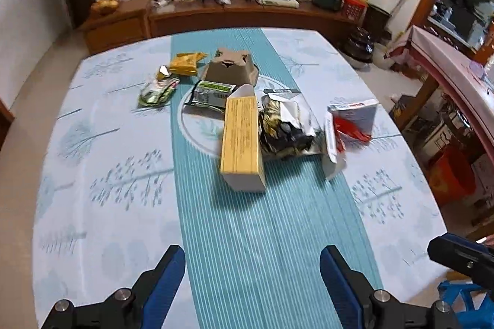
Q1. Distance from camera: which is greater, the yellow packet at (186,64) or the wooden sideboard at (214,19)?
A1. the wooden sideboard

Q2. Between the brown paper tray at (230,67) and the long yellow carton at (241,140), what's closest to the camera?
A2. the long yellow carton

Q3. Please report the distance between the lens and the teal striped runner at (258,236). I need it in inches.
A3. roughly 10.1 in

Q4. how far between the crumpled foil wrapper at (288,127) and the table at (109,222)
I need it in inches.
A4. roughly 9.5 in

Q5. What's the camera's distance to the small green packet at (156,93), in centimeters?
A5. roughly 33.4 cm

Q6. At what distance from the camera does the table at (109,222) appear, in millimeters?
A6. roughly 242 mm

